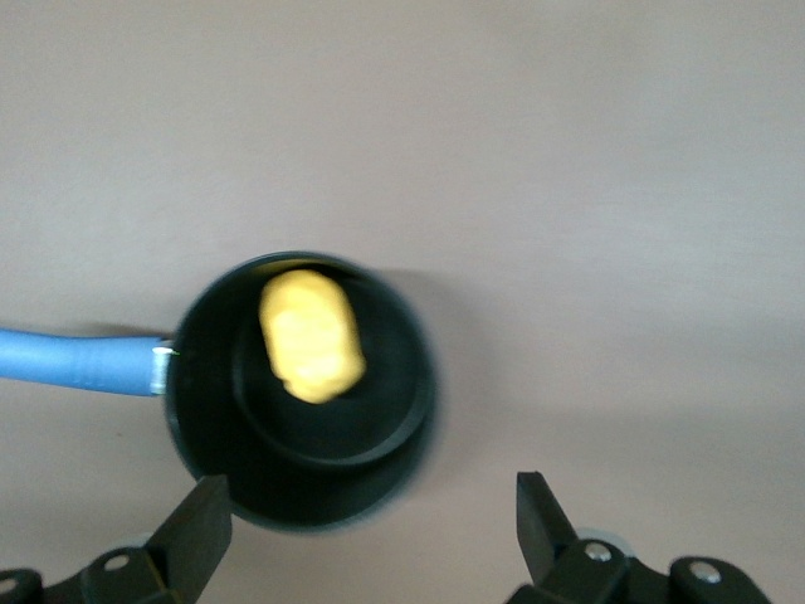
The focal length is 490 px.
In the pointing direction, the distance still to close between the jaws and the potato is 167mm.
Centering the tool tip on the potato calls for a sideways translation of 51mm to the left.
